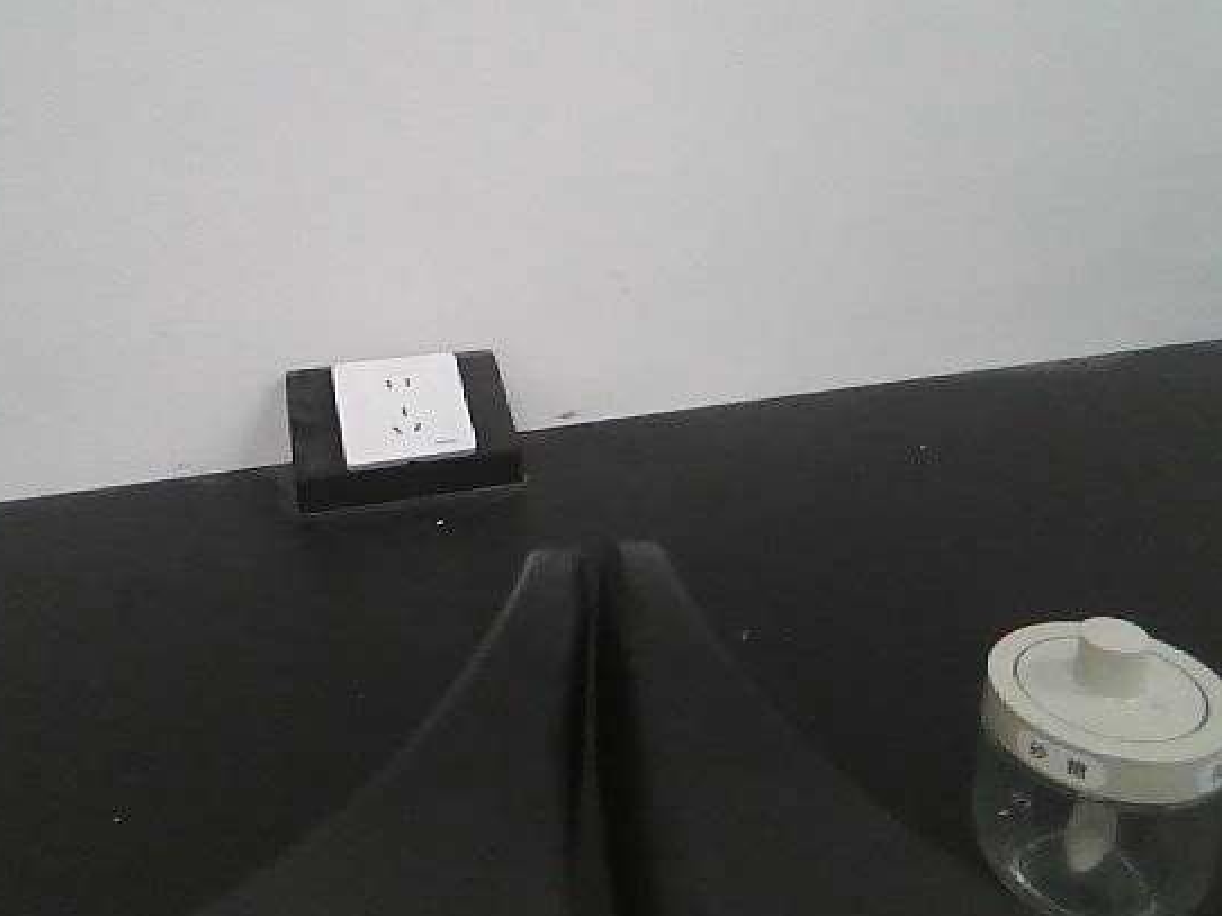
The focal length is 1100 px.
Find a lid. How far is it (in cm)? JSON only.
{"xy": [1103, 707], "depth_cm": 37.6}
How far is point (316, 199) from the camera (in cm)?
75.3
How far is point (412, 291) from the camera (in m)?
0.795
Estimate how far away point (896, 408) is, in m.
0.874
